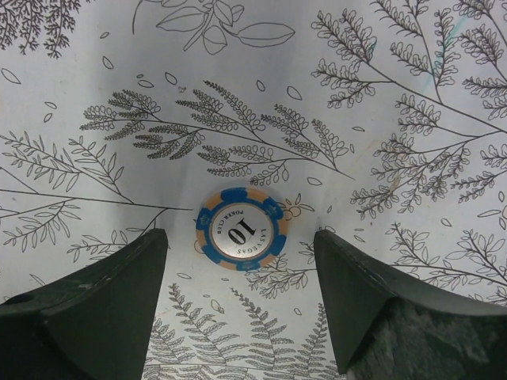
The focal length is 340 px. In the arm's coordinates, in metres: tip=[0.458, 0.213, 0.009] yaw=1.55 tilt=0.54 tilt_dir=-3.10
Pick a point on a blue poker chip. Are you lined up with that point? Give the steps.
Blue poker chip: pixel (242, 223)
Going straight down, the gripper lands at: (240, 233)
Gap right in the image ≈ 0.001 m
Gap up in the image ≈ 0.005 m
Image right, in the arm's axes = (cos(yaw), sin(yaw)) = (cos(1.55), sin(1.55)) = (0.021, 1.000)
Image up, in the arm's axes = (-sin(yaw), cos(yaw)) = (-1.000, 0.021)
Move = gap right * image right + gap up * image up = 0.001 * (0.021, 1.000) + 0.005 * (-1.000, 0.021) = (-0.005, 0.001) m
Target = tip + move = (0.458, 0.213) + (-0.005, 0.001) = (0.453, 0.214) m
Distance to move = sqrt((-0.005)^2 + 0.001^2) = 0.005 m
Lined up (within 0.02 m)? 0.005 < 0.02, so yes
